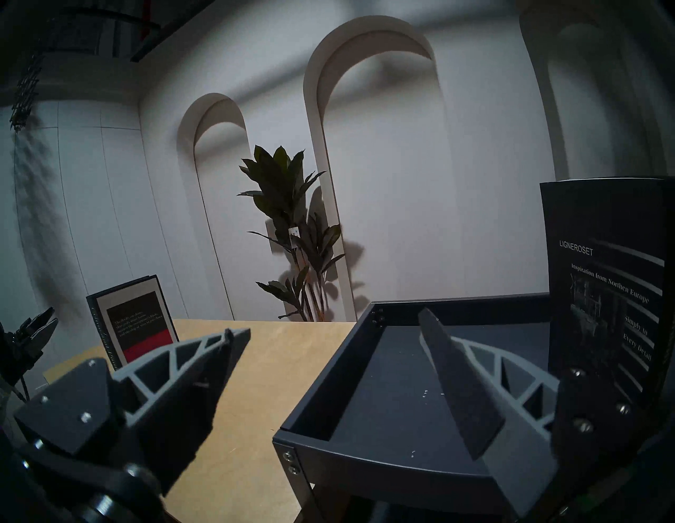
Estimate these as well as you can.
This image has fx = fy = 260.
Along the camera's viewing axis, the spot at 237,297 is 7.9 feet out.
Subtracting the depth of the spot at 537,264 from that of the spot at 269,12 gives 0.6 feet.
Along the camera's viewing axis, the spot at 454,199 is 4.9 feet out.
The spot at 303,49 has a depth from the camera of 4.7 feet.
